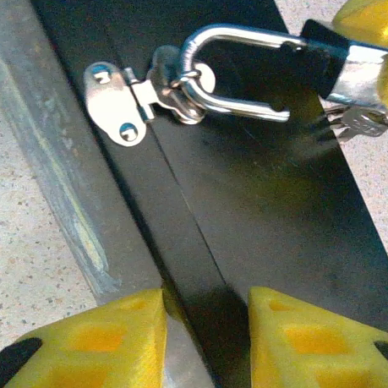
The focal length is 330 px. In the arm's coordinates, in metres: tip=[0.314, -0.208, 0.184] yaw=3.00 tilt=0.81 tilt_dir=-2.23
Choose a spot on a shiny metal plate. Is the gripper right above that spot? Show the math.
Shiny metal plate: pixel (114, 101)
Spot straight below the gripper: (205, 305)
Error right in the image ≈ -0.030 m
Error up in the image ≈ 0.053 m
Image right, in the arm's axes = (cos(yaw), sin(yaw)) = (cos(3.00), sin(3.00)) = (-0.990, 0.141)
Image up, in the arm's axes = (-sin(yaw), cos(yaw)) = (-0.141, -0.990)
Move = error right × image right + error up × image up = -0.030 × (-0.990, 0.141) + 0.053 × (-0.141, -0.990) = (0.022, -0.057) m
Target = tip + move = (0.314, -0.208) + (0.022, -0.057) = (0.336, -0.265) m
Distance to move = √(0.022² + (-0.057)²) = 0.061 m
Lined up (within 0.02 m)? 0.061 ≥ 0.02, so no
